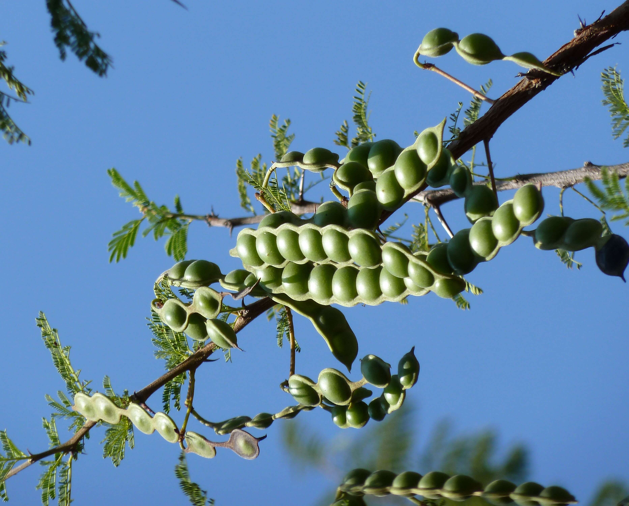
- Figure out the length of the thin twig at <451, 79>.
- Around 38 mm
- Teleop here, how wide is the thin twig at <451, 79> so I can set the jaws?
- Around 2 mm
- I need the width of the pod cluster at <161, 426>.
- Around 9 mm
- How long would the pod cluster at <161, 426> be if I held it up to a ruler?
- Around 81 mm
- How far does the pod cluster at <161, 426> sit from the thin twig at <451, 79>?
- Around 189 mm
